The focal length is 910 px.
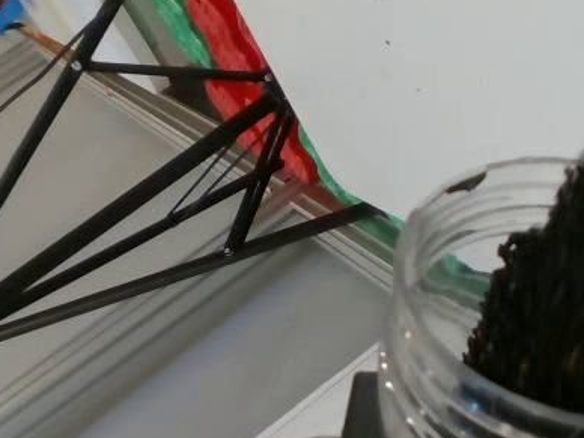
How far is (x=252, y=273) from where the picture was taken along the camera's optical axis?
3.922ft

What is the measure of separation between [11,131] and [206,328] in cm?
127.0

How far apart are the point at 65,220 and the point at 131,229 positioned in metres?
0.378

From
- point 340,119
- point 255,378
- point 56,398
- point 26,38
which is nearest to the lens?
point 340,119

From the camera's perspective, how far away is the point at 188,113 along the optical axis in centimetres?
164.9

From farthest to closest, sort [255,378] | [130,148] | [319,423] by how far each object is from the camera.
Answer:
[130,148] > [255,378] > [319,423]

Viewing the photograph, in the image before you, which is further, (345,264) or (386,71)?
(345,264)

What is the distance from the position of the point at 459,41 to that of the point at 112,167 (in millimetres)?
1388

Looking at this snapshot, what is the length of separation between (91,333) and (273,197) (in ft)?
0.957

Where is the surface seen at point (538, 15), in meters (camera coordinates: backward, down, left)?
(-0.423, -0.095, -0.114)

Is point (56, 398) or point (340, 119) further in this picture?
point (56, 398)

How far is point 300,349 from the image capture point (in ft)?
3.416

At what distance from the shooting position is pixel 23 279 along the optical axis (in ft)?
3.008

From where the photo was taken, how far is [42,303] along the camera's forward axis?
1.154m

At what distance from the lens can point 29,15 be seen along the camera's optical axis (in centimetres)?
205.5

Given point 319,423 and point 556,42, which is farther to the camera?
point 319,423

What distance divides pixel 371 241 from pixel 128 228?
50.4 cm

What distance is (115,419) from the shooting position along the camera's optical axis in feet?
3.592

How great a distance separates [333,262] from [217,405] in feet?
0.783

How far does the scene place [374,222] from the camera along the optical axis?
3.438 feet

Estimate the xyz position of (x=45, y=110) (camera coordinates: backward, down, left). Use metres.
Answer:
(-0.932, -0.107, 0.244)

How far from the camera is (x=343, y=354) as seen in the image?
998 mm

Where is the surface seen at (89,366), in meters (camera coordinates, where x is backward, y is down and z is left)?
(-1.142, 0.184, 0.250)
